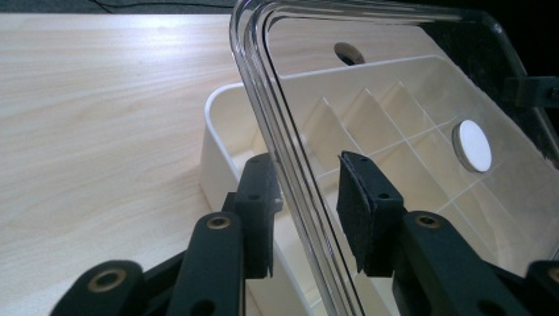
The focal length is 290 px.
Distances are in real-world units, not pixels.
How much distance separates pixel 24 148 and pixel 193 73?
0.140m

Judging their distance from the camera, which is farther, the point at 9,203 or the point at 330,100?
the point at 330,100

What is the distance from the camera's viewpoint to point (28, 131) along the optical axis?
0.191m

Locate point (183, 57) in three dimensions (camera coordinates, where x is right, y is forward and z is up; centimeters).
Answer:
(-9.2, 27.5, 9.8)

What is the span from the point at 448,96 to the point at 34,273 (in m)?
0.373

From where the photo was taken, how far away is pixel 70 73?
22.3 centimetres

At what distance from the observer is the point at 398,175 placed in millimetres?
268

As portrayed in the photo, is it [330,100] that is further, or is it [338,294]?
[330,100]

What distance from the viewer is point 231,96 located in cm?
17.6

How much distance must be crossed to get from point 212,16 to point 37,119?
0.677 ft

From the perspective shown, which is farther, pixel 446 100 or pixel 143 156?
pixel 446 100

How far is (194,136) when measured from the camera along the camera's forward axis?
0.771 ft

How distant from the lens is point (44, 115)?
0.654ft

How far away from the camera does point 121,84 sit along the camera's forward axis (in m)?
0.234

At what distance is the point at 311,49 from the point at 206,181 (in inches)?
9.62

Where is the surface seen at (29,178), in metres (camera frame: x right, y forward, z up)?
(-0.156, 0.177, -0.013)

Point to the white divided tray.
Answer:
(227, 141)

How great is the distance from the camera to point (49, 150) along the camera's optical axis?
0.620 feet
